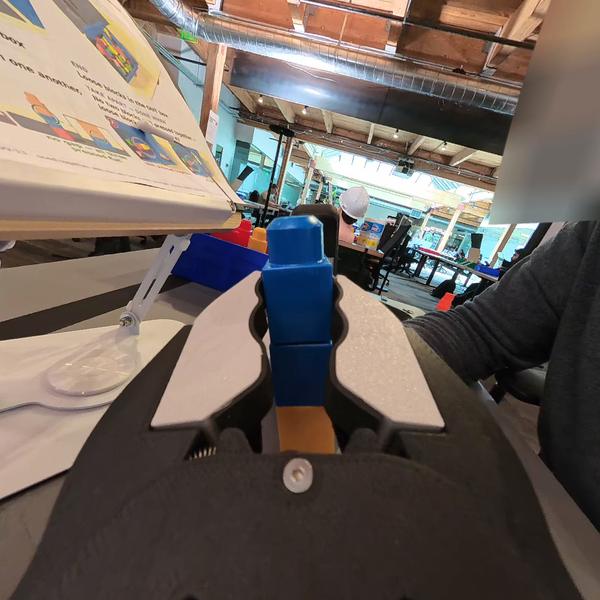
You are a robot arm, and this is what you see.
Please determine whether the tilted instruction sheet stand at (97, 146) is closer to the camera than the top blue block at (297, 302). No
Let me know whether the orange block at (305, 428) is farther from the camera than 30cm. No
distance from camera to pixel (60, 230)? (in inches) Approx. 4.9in
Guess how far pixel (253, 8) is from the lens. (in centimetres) Approx. 338.3cm
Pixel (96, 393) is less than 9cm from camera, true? No
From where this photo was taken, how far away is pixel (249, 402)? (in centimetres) Approx. 6.9cm
